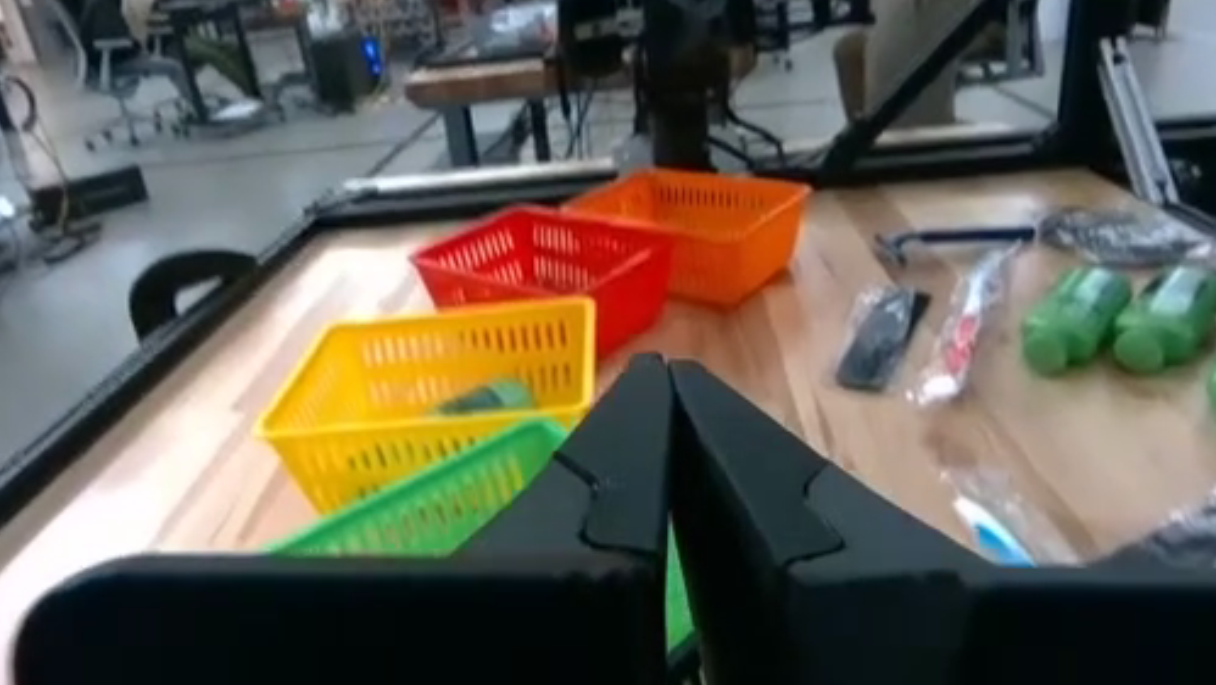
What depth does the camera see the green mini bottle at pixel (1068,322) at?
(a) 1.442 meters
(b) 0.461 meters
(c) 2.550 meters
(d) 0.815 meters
(b) 0.461 meters
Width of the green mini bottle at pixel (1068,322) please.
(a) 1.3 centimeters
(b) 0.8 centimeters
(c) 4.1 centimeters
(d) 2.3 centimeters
(c) 4.1 centimeters
